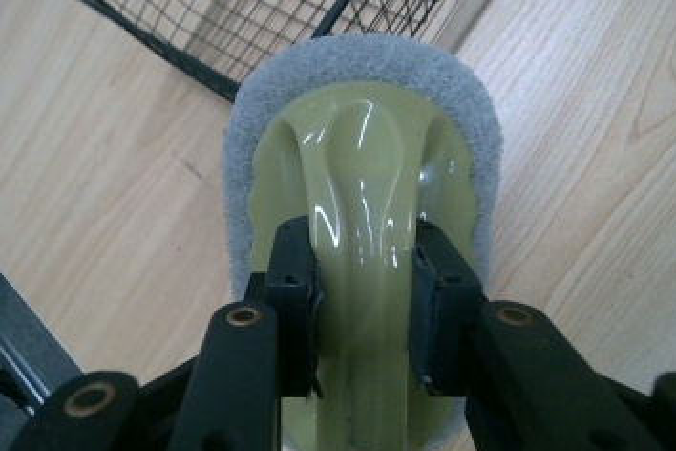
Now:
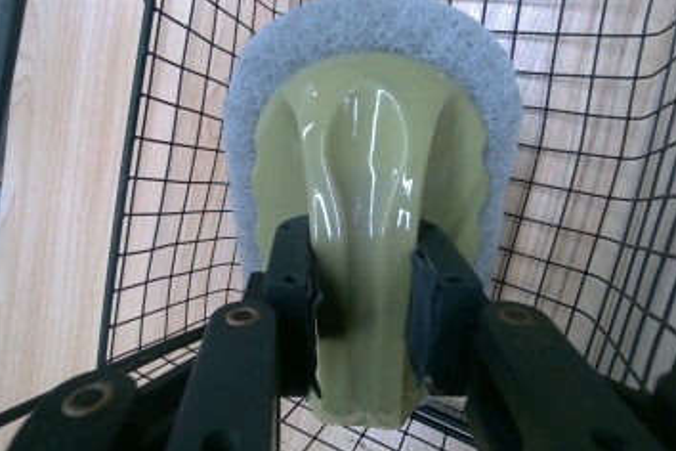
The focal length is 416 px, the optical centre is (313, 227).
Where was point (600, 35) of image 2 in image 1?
out of view
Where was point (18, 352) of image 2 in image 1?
out of view
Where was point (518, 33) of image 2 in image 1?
out of view
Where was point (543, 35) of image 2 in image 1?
out of view
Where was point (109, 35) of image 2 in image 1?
out of view
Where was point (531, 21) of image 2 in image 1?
out of view
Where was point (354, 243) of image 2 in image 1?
moved
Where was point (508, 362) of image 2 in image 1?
on the gripper
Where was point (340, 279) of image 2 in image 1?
moved
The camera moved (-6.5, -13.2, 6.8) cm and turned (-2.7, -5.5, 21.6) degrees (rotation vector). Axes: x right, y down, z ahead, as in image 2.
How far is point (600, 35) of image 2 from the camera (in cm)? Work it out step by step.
Match in image 1: out of view, so can't triangulate
Estimated depth ≈ 13.8 cm
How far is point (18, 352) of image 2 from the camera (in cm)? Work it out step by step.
Match in image 1: out of view, so can't triangulate
Estimated depth ≈ 30.6 cm
